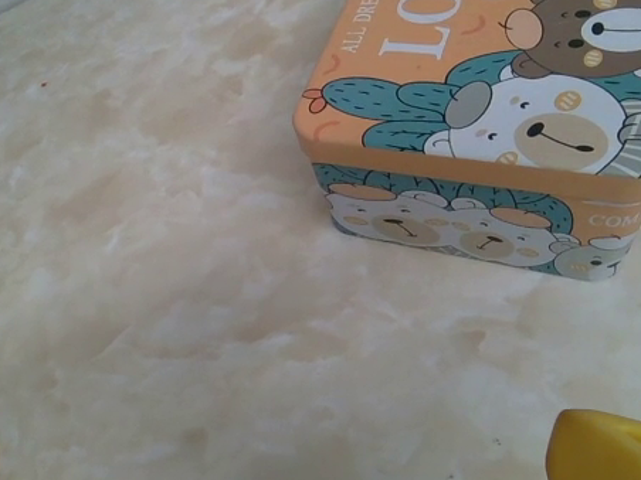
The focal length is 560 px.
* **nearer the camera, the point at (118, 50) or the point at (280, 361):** The point at (280, 361)
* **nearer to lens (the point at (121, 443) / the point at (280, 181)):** The point at (121, 443)
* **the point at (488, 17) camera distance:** 0.222 meters
